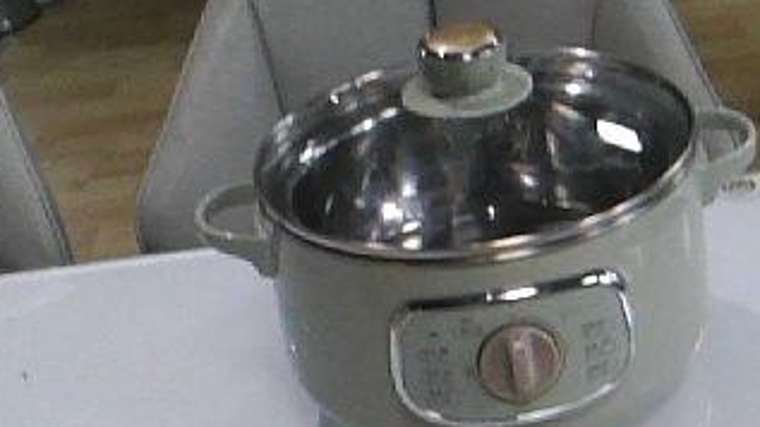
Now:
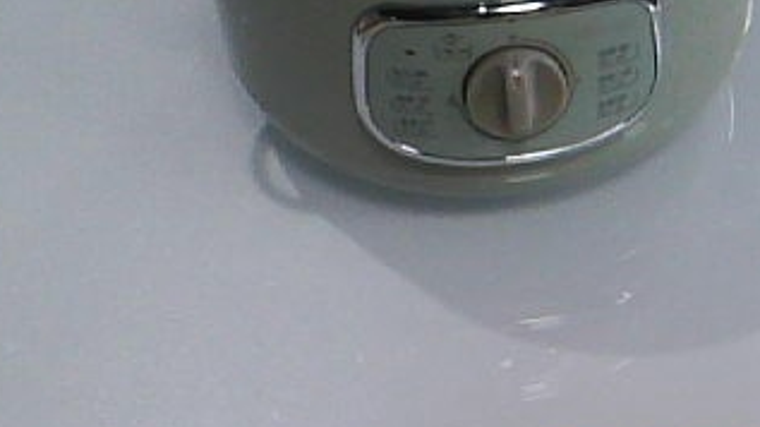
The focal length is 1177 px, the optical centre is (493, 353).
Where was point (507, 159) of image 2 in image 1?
[517, 418]
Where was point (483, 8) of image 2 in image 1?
[489, 296]
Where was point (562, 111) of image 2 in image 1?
[557, 375]
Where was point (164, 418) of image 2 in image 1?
out of view
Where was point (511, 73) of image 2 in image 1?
[514, 345]
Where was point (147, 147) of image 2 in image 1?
out of view
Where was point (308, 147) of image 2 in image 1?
out of view
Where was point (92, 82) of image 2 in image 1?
[176, 400]
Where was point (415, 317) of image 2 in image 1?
out of view
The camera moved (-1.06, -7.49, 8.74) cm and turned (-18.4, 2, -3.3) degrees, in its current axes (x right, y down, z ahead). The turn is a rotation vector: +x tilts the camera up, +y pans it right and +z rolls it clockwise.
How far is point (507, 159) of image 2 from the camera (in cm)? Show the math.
Match in image 1: (517, 418)
Lens distortion: small
Corrected for the turn = (517, 418) rotated by (18.4, -2, 3.3) degrees = (483, 33)
Parallax in y = 33 - 159 = -126 px
Pixels from centre = 33 - 353 = -320 px
Depth = (focal length * move down - pixels from centre * move ahead) / parallax = (1177 * (-7.49) - (-320) * 8.74) / (-126) = (-8815.73 - (-2796.8)) / (-126) = -6018.93 / (-126) = 47.8 cm
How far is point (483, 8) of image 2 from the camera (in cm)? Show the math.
Match in image 1: (489, 296)
Lens distortion: small
Corrected for the turn = (489, 296) rotated by (18.4, -2, 3.3) degrees = (461, -104)
Parallax in y = -104 - 8 = -112 px
Pixels from centre = -104 - 353 = -457 px
Depth = (focal length * move down - pixels from centre * move ahead) / parallax = (1177 * (-7.49) - (-457) * 8.74) / (-112) = (-8815.73 - (-3994.18)) / (-112) = -4821.55 / (-112) = 43.0 cm
